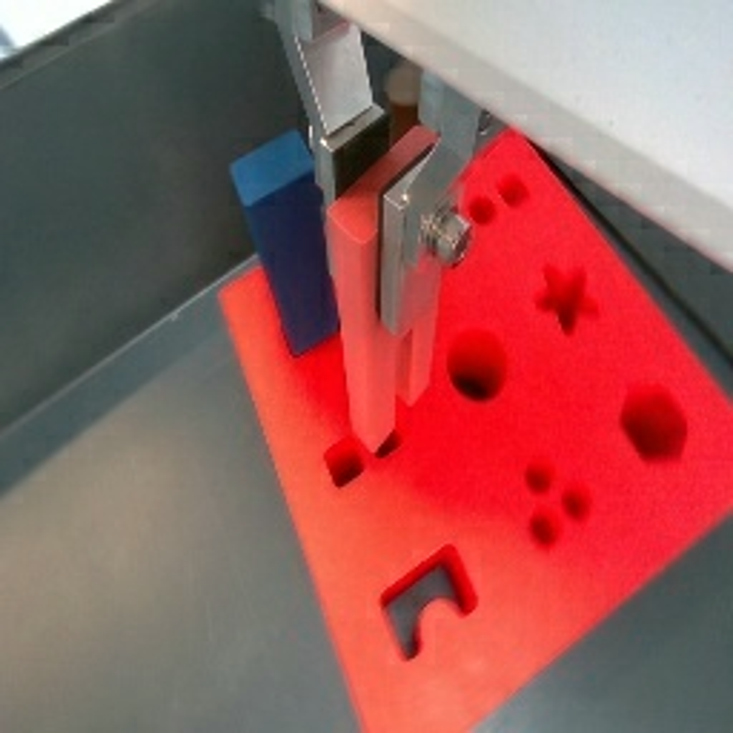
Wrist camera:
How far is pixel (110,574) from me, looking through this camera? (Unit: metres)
Roughly 0.281 m from the viewpoint.

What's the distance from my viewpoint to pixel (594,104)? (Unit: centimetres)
6.4 cm from the camera.

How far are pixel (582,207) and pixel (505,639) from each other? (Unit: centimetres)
Close to 26.6 cm.

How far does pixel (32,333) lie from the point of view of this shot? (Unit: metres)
0.299 m from the camera.

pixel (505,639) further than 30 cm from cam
nope

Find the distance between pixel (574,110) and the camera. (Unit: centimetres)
Close to 6.6 cm.

